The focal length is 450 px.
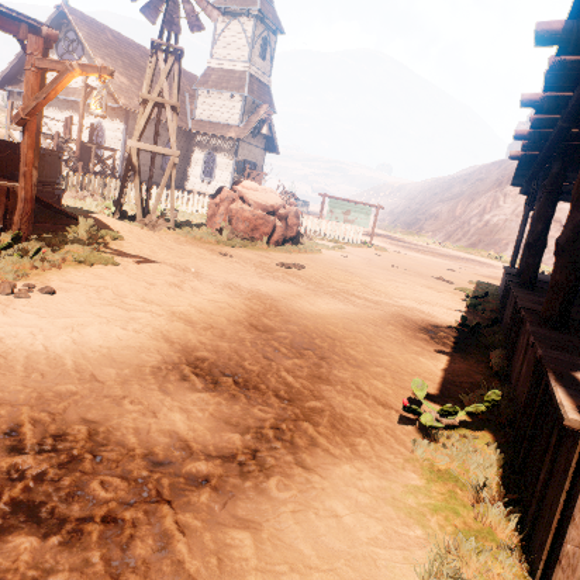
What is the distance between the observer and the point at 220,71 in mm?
31975

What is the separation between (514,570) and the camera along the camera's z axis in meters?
2.34

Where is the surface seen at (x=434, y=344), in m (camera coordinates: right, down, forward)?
(2.26, 0.84, 6.82)

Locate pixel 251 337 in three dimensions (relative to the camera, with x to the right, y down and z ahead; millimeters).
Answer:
(-448, 575, 5632)

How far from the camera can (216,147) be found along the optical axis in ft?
106

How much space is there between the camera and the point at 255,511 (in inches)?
103

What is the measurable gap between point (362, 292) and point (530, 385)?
6.34 m

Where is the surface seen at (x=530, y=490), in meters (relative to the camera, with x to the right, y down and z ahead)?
(1.55, 1.29, 2.77)

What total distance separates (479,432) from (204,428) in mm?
2464

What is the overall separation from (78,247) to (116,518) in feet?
24.3

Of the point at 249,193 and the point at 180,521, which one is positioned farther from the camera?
the point at 249,193

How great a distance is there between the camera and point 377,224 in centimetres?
6537

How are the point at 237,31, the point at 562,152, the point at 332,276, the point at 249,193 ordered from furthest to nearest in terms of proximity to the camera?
the point at 237,31 → the point at 249,193 → the point at 332,276 → the point at 562,152

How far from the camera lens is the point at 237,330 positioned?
19.2 ft

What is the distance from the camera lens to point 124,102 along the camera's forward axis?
27.1 meters

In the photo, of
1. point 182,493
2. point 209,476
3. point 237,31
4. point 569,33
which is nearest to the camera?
point 182,493

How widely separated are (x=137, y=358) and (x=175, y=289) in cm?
298

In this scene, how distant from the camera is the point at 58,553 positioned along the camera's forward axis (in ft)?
7.12

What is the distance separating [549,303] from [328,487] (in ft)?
10.8

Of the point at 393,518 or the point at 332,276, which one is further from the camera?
the point at 332,276

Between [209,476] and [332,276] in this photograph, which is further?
[332,276]

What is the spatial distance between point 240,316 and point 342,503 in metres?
3.93

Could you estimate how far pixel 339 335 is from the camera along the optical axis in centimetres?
635
